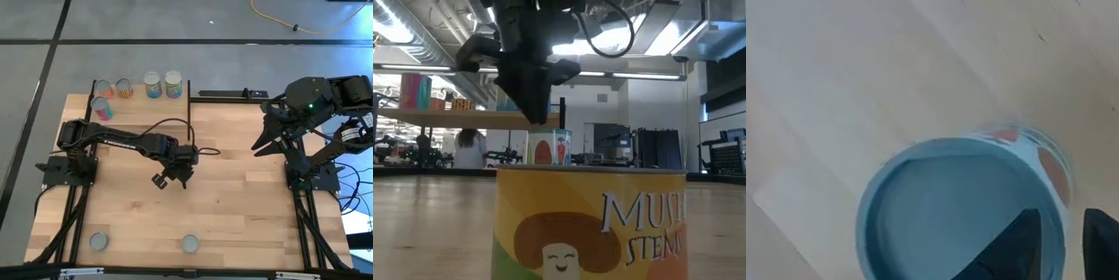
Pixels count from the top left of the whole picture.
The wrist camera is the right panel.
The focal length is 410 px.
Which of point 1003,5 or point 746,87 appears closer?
point 1003,5

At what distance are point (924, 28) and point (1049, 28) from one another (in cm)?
6.2

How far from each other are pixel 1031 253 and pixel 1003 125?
12.9 cm

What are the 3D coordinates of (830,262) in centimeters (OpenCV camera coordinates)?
(-5.5, 6.9, 24.4)

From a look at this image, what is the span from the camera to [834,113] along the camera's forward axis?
233mm

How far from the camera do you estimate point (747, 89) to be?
25.1cm

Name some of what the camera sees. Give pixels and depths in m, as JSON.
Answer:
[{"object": "can", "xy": [951, 220], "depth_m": 0.128}]

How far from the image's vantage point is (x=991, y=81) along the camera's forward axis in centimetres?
20.0

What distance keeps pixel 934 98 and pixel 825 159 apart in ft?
0.233

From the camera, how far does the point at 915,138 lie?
8.56 inches

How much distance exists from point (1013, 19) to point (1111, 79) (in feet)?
0.178

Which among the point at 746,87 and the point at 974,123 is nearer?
the point at 974,123

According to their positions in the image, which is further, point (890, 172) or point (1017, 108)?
point (1017, 108)

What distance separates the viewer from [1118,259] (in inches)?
2.73

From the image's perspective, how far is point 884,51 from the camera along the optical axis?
8.63 inches

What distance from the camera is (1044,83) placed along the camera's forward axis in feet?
0.625

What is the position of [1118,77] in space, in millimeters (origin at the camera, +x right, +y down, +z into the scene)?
(85, -29, 178)

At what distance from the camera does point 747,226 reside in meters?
0.261
